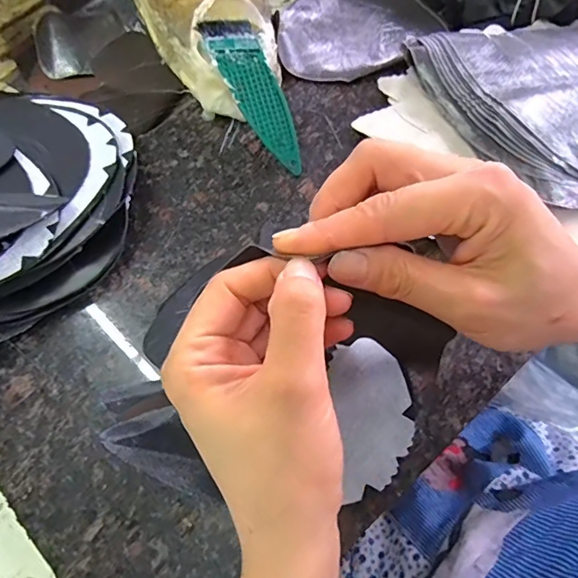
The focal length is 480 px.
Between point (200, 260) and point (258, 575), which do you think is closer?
point (258, 575)

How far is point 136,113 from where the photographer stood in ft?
1.429

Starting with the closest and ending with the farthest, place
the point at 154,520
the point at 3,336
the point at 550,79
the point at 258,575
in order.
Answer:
1. the point at 258,575
2. the point at 154,520
3. the point at 3,336
4. the point at 550,79

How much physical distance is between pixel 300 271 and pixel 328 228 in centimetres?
2.1

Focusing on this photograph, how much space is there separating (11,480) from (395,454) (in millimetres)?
262

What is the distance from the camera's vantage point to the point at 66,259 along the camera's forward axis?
13.98 inches

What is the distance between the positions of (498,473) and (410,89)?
1.122ft

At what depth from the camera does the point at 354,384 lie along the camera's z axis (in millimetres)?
335

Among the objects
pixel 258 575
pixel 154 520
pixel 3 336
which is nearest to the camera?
pixel 258 575

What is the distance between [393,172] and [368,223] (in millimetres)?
33

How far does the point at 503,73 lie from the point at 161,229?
306 millimetres

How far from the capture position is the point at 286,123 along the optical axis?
401 millimetres

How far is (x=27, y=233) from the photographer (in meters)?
0.341

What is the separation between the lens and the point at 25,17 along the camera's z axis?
470mm

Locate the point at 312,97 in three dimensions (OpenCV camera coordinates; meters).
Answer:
(0.021, -0.177, 0.441)

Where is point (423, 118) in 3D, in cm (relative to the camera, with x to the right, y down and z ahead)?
(11.5, -14.6, 40.8)

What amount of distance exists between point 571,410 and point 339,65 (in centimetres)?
53.9

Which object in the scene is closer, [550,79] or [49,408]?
[49,408]

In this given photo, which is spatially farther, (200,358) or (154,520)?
(154,520)

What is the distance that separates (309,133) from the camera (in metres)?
0.427

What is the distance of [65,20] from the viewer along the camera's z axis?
1.586 ft

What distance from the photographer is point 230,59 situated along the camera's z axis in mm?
387

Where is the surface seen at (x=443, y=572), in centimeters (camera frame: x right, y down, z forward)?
(10.7, 19.6, 33.2)
